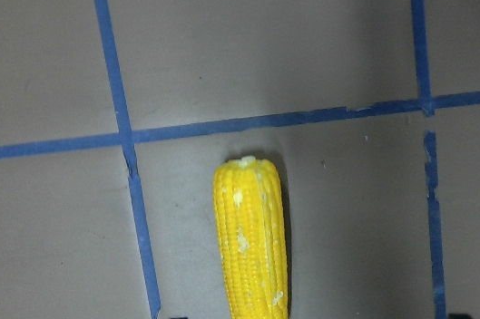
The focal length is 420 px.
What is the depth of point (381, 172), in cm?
33.2
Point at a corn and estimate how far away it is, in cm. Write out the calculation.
Location: (246, 183)
Opposite edges: (223, 274), (286, 268)
Span in pixels = √((286 − 223)² + (274 − 268)²) = 63 px
True span ≈ 4.6 cm
Distance = focal length × true span ÷ span in pixels = 420 × 4.6 ÷ 63 = 30.7 cm
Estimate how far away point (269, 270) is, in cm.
29.9
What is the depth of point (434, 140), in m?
0.327
